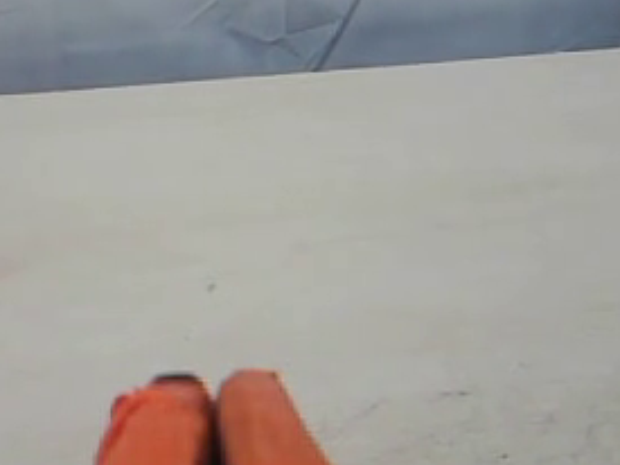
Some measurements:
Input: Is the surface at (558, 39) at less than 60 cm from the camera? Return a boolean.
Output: false
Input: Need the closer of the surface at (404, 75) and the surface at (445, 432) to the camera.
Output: surface at (445, 432)
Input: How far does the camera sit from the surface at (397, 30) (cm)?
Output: 77
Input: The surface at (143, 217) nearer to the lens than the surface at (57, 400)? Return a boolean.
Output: false
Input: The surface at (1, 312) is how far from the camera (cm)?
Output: 47
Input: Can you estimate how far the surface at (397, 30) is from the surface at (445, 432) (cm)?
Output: 41
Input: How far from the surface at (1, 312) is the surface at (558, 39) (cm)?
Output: 48
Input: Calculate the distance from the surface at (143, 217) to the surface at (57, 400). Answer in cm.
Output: 14
